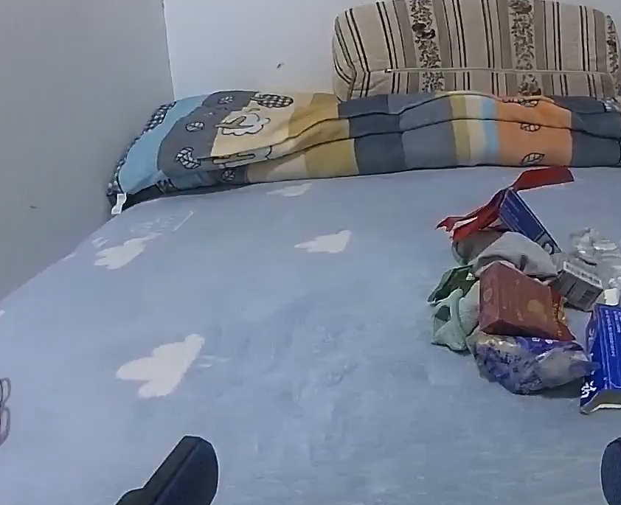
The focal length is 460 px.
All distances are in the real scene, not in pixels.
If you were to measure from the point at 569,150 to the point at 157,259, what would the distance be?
83.0 cm

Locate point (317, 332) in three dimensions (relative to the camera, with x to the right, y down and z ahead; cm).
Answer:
(0.6, 7.4, 42.2)

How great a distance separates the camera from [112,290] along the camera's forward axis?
615mm

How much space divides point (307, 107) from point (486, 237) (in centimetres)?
73.9

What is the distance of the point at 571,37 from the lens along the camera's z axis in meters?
0.942

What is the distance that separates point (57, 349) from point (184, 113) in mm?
810

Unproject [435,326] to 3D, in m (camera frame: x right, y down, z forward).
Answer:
(0.108, 0.064, 0.378)

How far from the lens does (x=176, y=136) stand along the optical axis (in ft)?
3.338

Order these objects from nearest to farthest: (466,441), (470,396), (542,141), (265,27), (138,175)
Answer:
(466,441)
(470,396)
(542,141)
(138,175)
(265,27)

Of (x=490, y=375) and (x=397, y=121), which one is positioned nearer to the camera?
(x=490, y=375)

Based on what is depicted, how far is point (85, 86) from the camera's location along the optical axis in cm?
94.6

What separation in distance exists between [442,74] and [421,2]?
21.7cm

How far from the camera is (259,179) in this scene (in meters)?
1.013

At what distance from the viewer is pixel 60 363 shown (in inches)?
17.95

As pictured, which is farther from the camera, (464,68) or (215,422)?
(464,68)

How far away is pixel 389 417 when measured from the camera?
302 millimetres

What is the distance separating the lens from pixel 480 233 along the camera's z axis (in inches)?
15.03

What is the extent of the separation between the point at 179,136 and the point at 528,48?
2.894ft

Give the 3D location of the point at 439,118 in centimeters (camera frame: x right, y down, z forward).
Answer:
(26.1, -28.9, 90.3)

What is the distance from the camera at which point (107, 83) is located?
3.392 feet

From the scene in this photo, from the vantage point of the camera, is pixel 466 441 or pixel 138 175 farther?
pixel 138 175

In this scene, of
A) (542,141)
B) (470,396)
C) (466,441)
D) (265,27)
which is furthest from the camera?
(265,27)

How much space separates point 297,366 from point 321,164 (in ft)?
2.170
